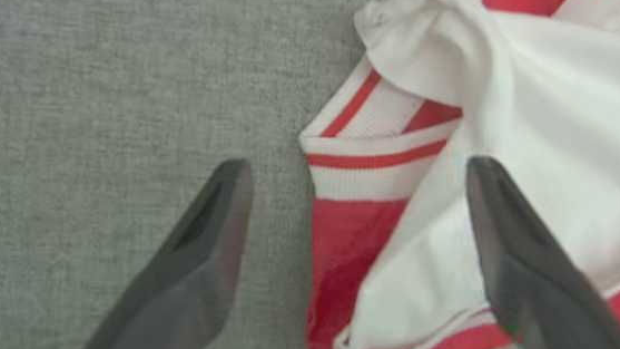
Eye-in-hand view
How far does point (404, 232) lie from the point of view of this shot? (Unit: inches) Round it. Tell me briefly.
The distance from the camera to point (404, 232) is 5 in.

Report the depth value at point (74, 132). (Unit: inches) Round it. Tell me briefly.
In camera coordinates, point (74, 132) has a depth of 5 in.

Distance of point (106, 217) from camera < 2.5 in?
No

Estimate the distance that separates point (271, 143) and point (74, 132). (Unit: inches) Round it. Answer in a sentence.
A string stretched from point (271, 143) to point (74, 132) would measure 2 in.

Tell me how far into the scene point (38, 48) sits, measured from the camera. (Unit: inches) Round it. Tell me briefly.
The camera depth at point (38, 48) is 5 in.

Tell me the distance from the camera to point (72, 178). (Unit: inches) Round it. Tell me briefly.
The depth of point (72, 178) is 5 in.

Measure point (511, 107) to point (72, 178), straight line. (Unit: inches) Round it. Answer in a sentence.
The vector from point (511, 107) to point (72, 178) has a length of 4 in.

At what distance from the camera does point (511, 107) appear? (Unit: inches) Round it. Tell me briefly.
The image puts point (511, 107) at a depth of 5 in.

